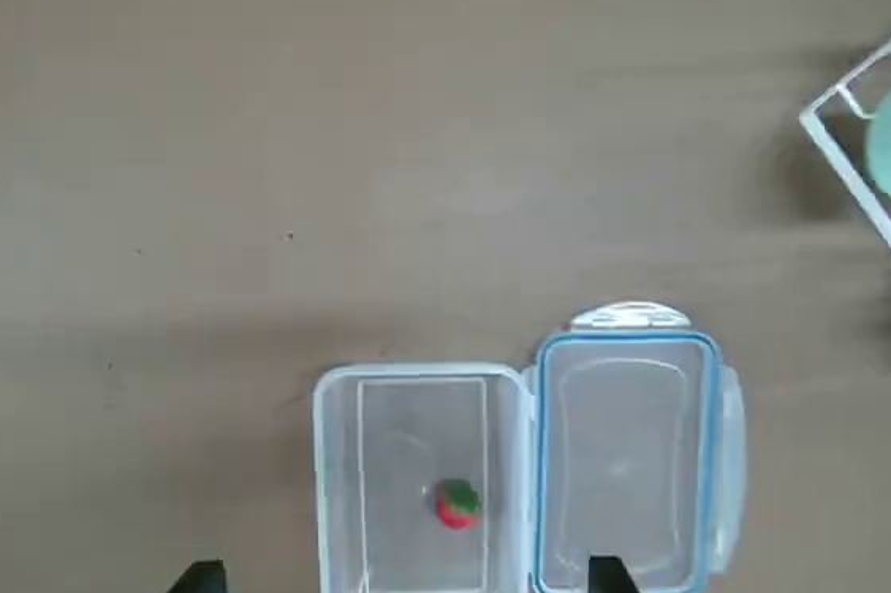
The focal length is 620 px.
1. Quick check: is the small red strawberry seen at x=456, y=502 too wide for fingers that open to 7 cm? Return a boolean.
False
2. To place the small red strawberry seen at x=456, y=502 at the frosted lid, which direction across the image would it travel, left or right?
Right.
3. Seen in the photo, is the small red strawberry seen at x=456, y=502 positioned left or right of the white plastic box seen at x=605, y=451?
Left.
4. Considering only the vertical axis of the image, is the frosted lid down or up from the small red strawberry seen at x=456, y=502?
Up.
